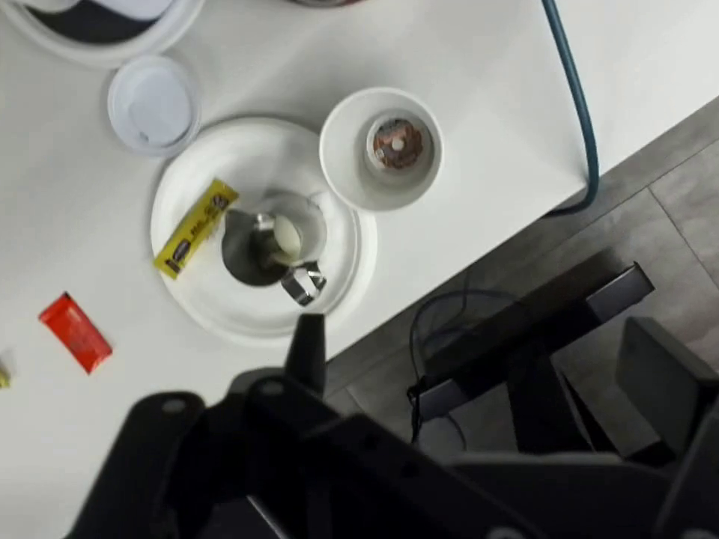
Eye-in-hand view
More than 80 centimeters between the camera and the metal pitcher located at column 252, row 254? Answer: Nope.
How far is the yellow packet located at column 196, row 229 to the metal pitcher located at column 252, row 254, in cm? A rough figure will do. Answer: 11
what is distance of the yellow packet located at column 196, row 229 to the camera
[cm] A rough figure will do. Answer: 54
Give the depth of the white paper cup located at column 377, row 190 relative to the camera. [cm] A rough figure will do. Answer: 43
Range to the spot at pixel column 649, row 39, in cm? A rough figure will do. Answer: 45
